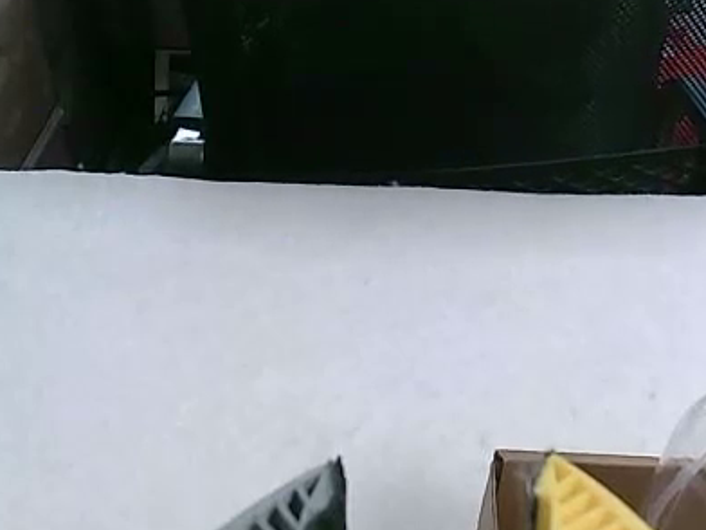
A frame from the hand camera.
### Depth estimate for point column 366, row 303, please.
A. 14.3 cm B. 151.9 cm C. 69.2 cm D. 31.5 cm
D

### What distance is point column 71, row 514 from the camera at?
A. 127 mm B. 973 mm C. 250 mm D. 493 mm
C

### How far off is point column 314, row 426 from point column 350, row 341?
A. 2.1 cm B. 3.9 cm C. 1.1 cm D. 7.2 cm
B

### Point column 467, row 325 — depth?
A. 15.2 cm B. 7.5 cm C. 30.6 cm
C

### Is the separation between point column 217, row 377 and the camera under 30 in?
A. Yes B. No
A

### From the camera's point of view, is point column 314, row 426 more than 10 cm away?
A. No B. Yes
B

